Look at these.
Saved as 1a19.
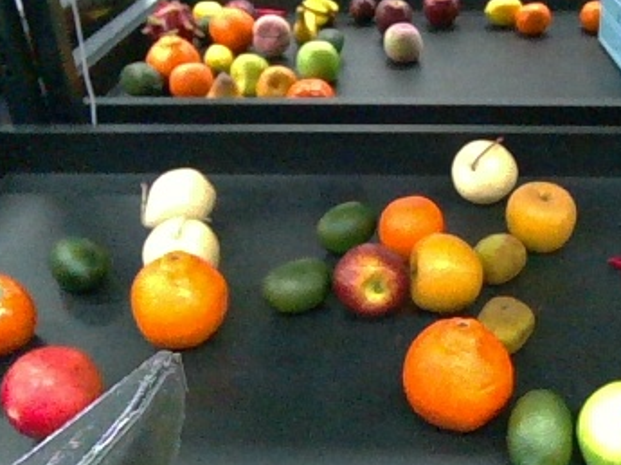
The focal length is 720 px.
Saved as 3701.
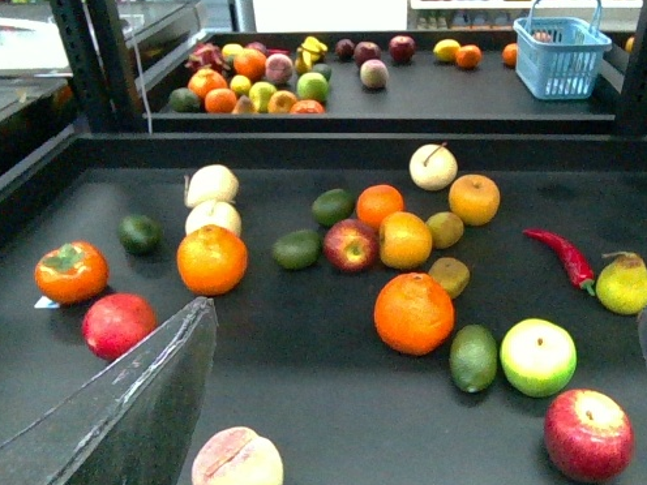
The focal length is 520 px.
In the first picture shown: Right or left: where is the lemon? right
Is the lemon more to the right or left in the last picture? right
